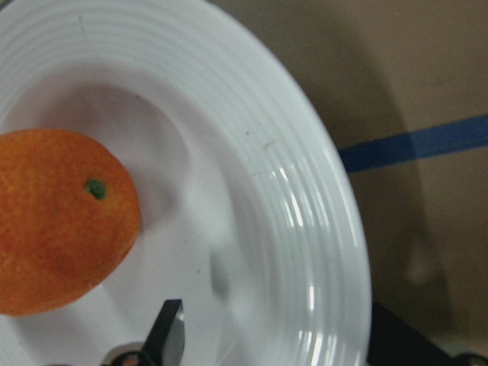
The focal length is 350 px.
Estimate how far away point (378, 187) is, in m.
0.128
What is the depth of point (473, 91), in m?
0.112
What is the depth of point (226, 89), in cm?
11.5
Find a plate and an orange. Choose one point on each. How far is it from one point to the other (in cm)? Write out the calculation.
Plate: pixel (252, 236), depth ~ 13.5 cm
Orange: pixel (70, 213), depth ~ 12.2 cm
Gap in the image plane ~ 6.4 cm
Depth gap = 13.5 - 12.2 = 1.3 cm
Total distance = sqrt(gap in the image plane**2 + depth gap**2) = sqrt(6.4**2 + 1.3**2) = 6.5 cm
